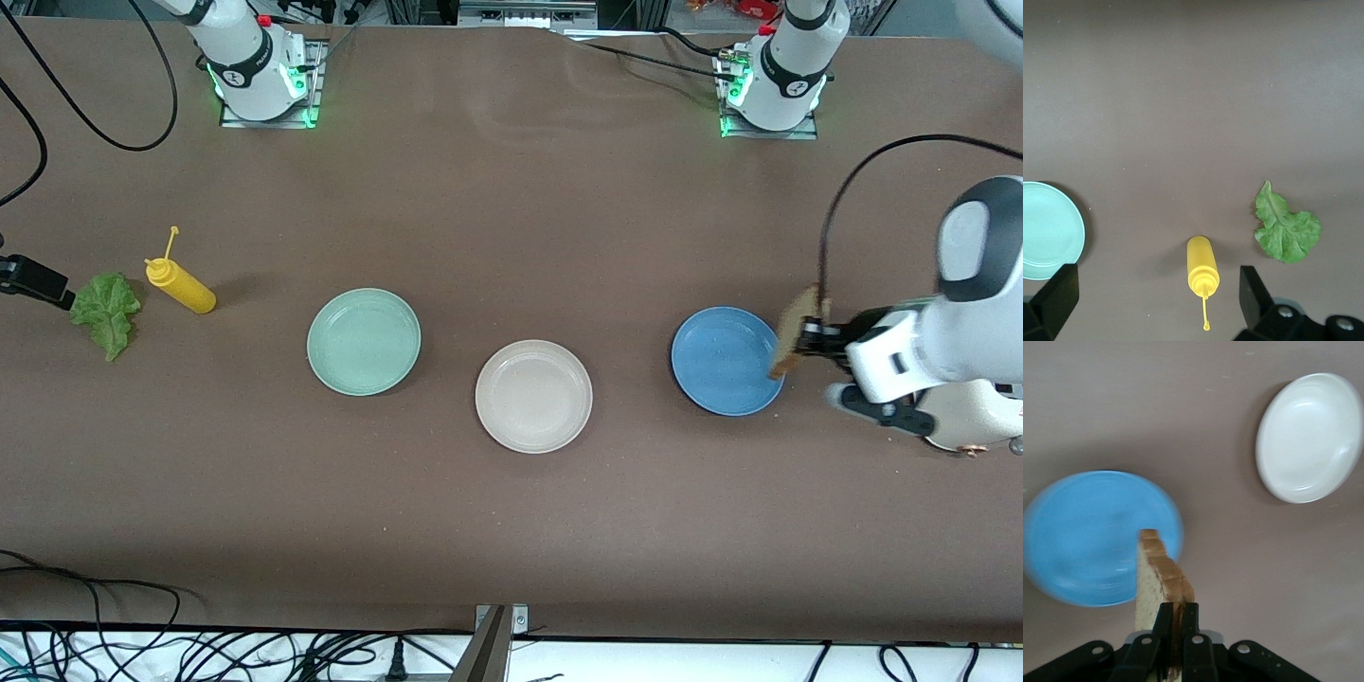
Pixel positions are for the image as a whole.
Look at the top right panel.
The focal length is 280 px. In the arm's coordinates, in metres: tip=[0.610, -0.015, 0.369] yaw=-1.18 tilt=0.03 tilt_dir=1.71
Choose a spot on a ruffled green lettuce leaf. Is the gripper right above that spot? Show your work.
Ruffled green lettuce leaf: pixel (1286, 230)
Going straight down, the gripper lands at: (1177, 181)
Error right in the picture ≈ 0.211 m
Error up in the picture ≈ -0.098 m
Picture right, in the arm's axes = (cos(yaw), sin(yaw)) = (cos(-1.18), sin(-1.18)) = (0.381, -0.925)
Picture up, in the arm's axes = (-sin(yaw), cos(yaw)) = (0.925, 0.381)
Move = error right × picture right + error up × picture up = 0.211 × (0.381, -0.925) + (-0.098) × (0.925, 0.381) = (-0.010, -0.233) m
New position = tip + move = (0.610, -0.015) + (-0.010, -0.233) = (0.600, -0.248) m
Length of the move = √((-0.010)² + (-0.233)²) = 0.233 m
Lined up (within 0.02 m)? 0.233 ≥ 0.02, so no
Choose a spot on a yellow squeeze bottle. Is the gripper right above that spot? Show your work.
Yellow squeeze bottle: pixel (1202, 267)
Going straight down, the gripper lands at: (1177, 181)
Error right in the picture ≈ 0.039 m
Error up in the picture ≈ -0.113 m
Picture right, in the arm's axes = (cos(yaw), sin(yaw)) = (cos(-1.18), sin(-1.18)) = (0.381, -0.925)
Picture up, in the arm's axes = (-sin(yaw), cos(yaw)) = (0.925, 0.381)
Move = error right × picture right + error up × picture up = 0.039 × (0.381, -0.925) + (-0.113) × (0.925, 0.381) = (-0.090, -0.079) m
New position = tip + move = (0.610, -0.015) + (-0.090, -0.079) = (0.520, -0.094) m
Length of the move = √((-0.090)² + (-0.079)²) = 0.120 m
Lined up (within 0.02 m)? 0.120 ≥ 0.02, so no
